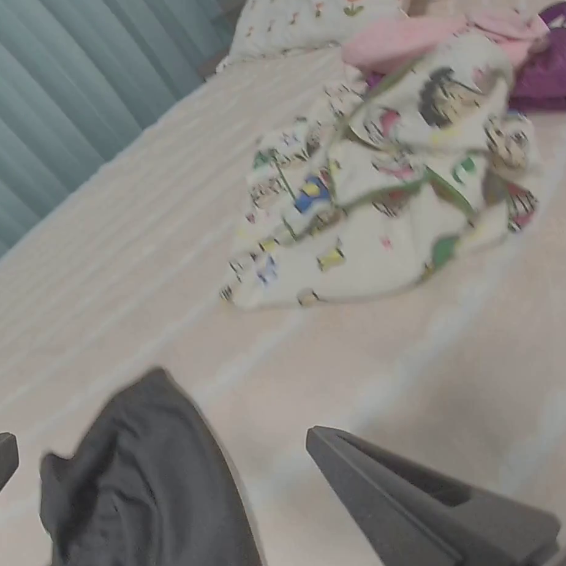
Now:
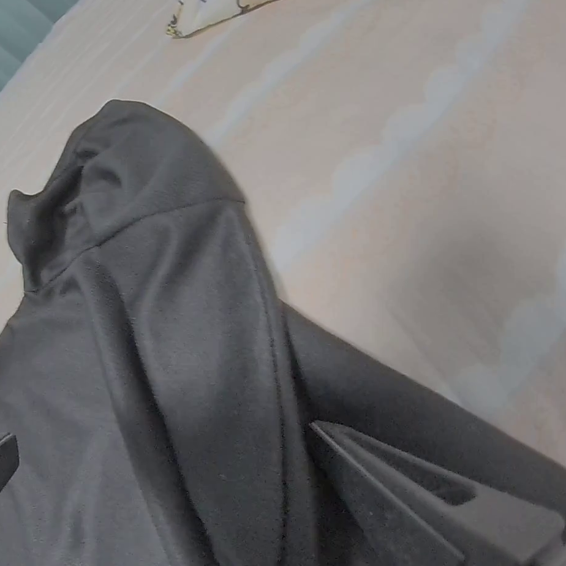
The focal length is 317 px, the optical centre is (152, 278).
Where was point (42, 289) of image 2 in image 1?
[69, 562]
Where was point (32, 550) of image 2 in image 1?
out of view
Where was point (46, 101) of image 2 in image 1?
[84, 285]
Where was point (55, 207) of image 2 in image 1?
[88, 483]
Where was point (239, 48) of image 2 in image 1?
[294, 368]
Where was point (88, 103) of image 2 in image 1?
[129, 330]
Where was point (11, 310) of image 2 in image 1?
[32, 551]
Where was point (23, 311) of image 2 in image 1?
out of view
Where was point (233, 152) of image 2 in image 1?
[270, 525]
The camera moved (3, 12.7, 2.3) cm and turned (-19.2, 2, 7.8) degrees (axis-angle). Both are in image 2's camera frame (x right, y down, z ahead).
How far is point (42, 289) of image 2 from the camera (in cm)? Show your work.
In image 1: (69, 562)
Lens distortion: too large to triangulate
Depth ≈ 18.9 cm
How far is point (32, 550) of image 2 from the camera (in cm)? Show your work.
In image 1: out of view, so can't triangulate
Depth ≈ 12.8 cm
